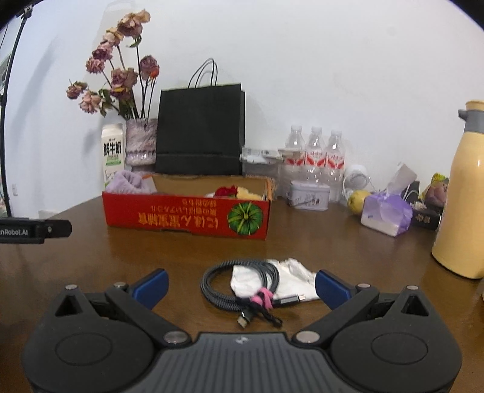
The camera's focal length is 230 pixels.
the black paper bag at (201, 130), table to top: 30.4 cm
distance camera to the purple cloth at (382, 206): 42.6 cm
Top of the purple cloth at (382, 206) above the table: 7.3 cm
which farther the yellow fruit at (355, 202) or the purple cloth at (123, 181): the yellow fruit
